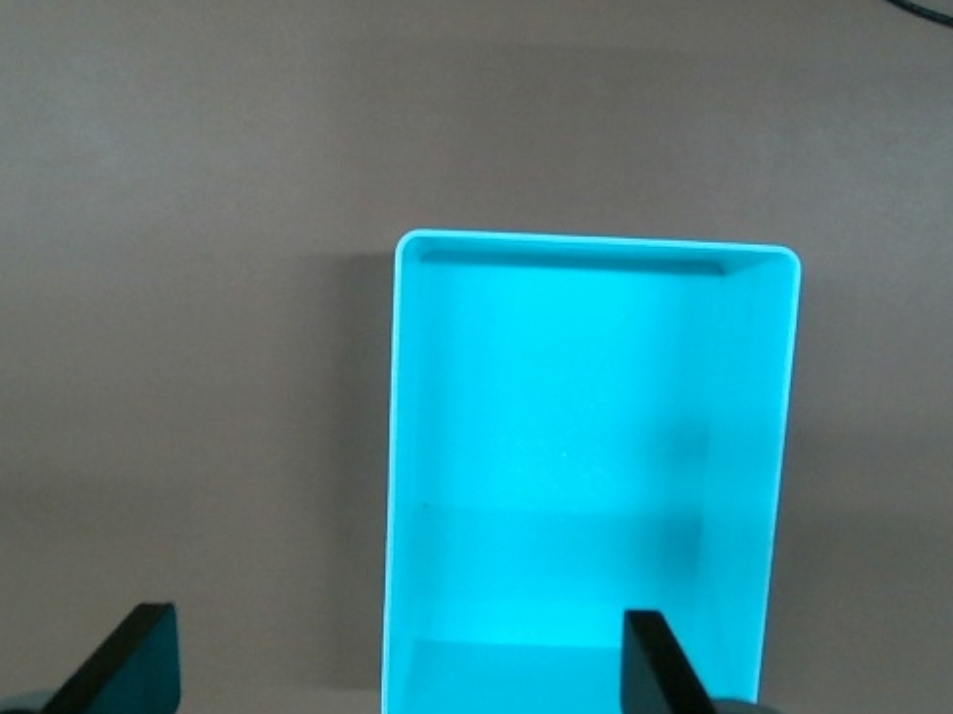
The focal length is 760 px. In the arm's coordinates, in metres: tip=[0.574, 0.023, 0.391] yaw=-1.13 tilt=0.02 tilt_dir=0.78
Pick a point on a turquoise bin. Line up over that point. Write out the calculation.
Turquoise bin: at (589, 386)
Where the gripper would land: (440, 378)
Gap right in the picture ~ 0.109 m
Gap up in the picture ~ -0.007 m
Picture right, in the arm's axes = (cos(yaw), sin(yaw)) = (cos(-1.13), sin(-1.13)) = (0.427, -0.904)
Picture up, in the arm's axes = (-sin(yaw), cos(yaw)) = (0.904, 0.427)
Move = gap right * picture right + gap up * picture up = 0.109 * (0.427, -0.904) + (-0.007) * (0.904, 0.427) = (0.040, -0.102) m
Goal = tip + move = (0.574, 0.023) + (0.040, -0.102) = (0.614, -0.079) m
Distance to move = sqrt(0.040**2 + (-0.102)**2) = 0.110 m
Lined up to begin with (within 0.02 m)? 0.110 >= 0.02, so no
